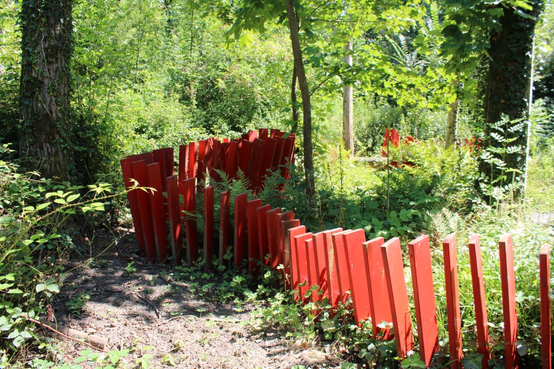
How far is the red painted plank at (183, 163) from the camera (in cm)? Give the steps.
Edges: (183, 144), (182, 180)
True size ≈ 38.0 cm
Size in the image = √((183 − 182)² + (180 − 144)²) = 36 px
Focal length ≈ 420 px
Distance from the camera = focal length × true size / size in the image = 420 × 38.0 / 36 = 443.3 cm
